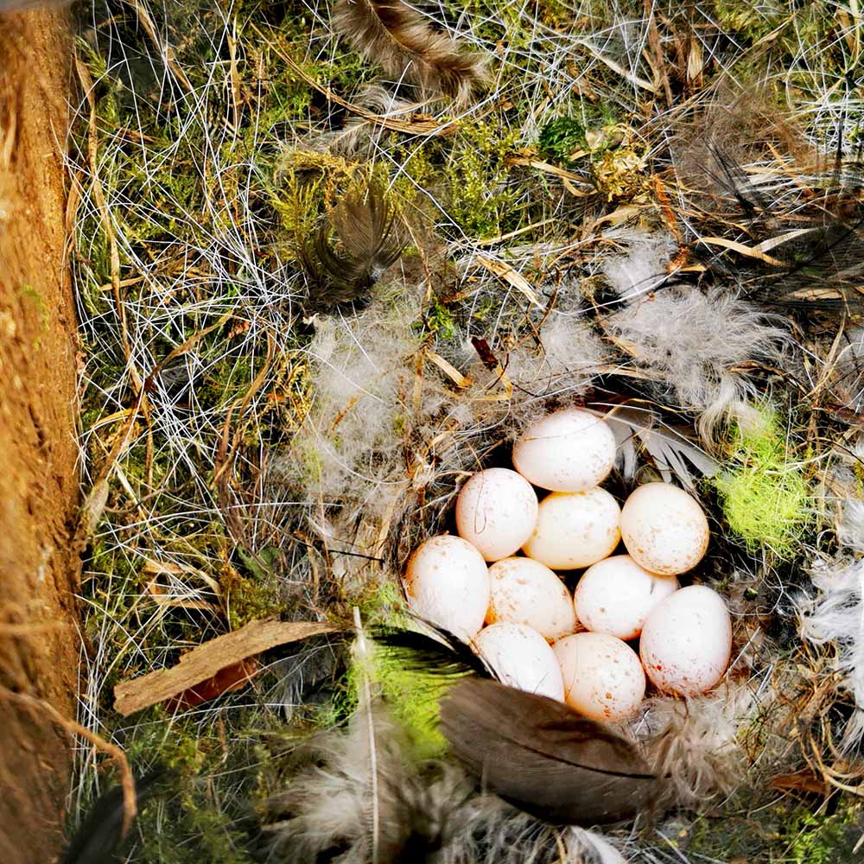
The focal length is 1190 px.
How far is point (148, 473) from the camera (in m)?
0.166
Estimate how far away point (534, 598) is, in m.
0.177
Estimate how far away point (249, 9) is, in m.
0.173
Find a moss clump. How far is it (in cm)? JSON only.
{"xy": [765, 490], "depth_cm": 17.7}
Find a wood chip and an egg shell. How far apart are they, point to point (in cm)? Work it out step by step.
Wood chip: pixel (211, 662), depth ≈ 16.0 cm
Egg shell: pixel (687, 641), depth ≈ 17.3 cm
Gap across the image ≈ 6.7 cm
Depth gap = 17.3 - 16.0 = 1.3 cm
Straight-line distance = √(gap across the image² + depth gap²) = √(6.7² + 1.3²) = 6.8 cm
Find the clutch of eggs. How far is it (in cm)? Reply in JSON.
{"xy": [599, 592], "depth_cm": 18.0}
